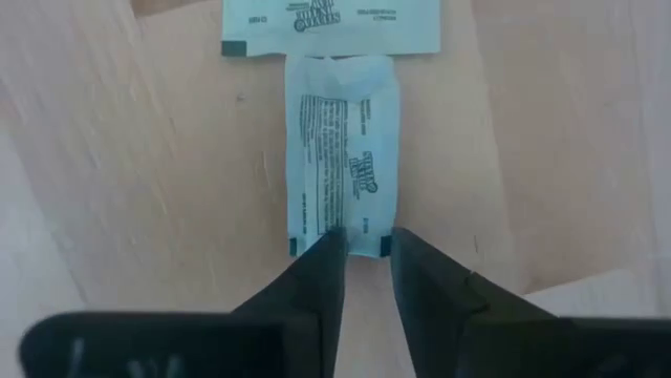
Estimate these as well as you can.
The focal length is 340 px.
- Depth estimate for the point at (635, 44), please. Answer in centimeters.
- 10 centimeters
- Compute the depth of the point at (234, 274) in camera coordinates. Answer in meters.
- 0.10 meters
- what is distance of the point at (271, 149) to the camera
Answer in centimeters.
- 10 centimeters
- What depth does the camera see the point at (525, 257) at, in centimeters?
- 11 centimeters
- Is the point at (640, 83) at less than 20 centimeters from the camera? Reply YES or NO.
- YES
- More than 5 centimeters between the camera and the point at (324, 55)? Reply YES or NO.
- YES
